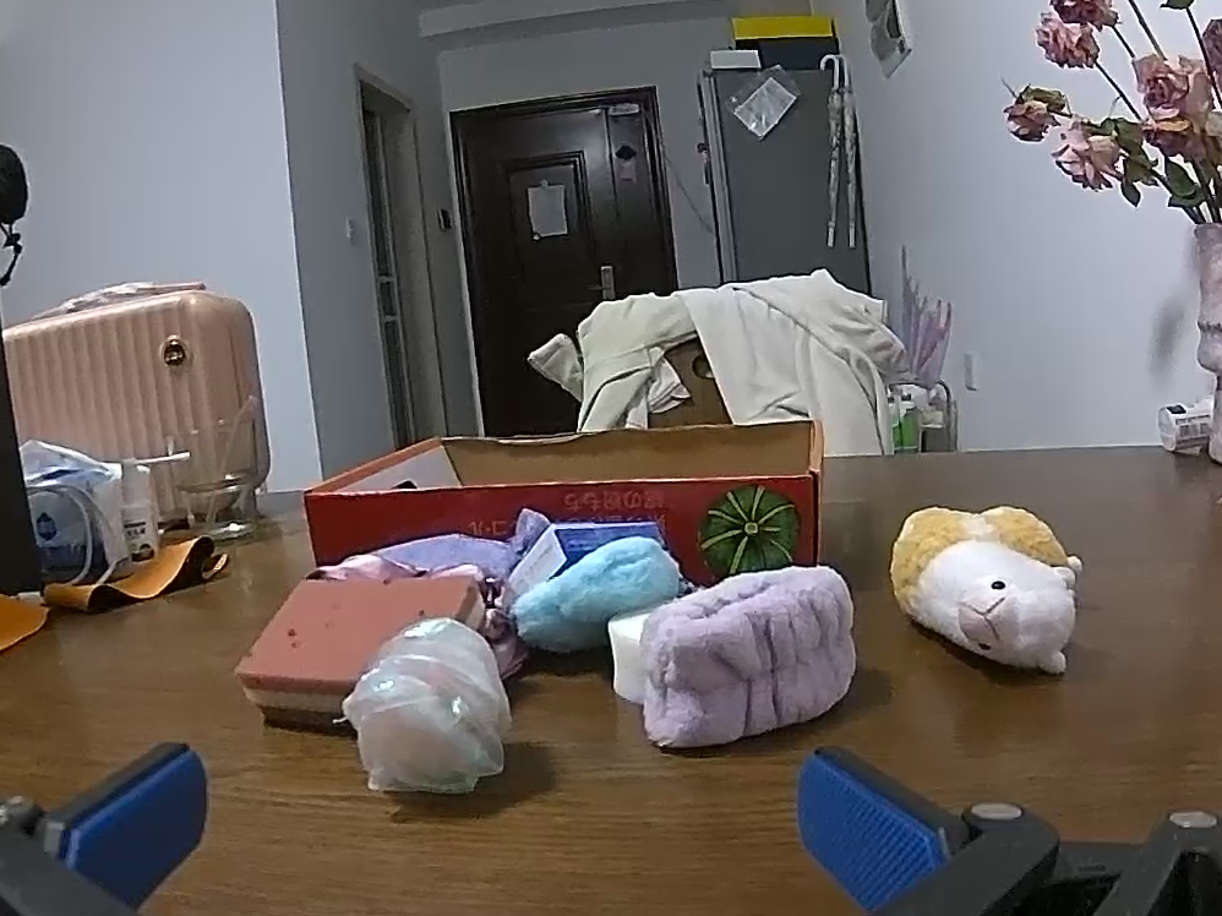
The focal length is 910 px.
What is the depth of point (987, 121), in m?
1.543
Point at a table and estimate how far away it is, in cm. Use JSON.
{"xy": [1053, 757], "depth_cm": 28.9}
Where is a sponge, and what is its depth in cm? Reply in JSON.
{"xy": [344, 634], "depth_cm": 40.2}
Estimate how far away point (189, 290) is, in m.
0.868
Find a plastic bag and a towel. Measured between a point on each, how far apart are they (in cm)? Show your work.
Plastic bag: pixel (430, 707), depth: about 31.3 cm
Towel: pixel (748, 671), depth: about 33.6 cm
Gap across the image: about 11.8 cm
Depth gap = 33.6 - 31.3 = 2.3 cm
Total distance = sqrt(gap across the image^2 + depth gap^2) = sqrt(11.8^2 + 2.3^2) = 12.0 cm
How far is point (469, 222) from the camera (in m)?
4.949
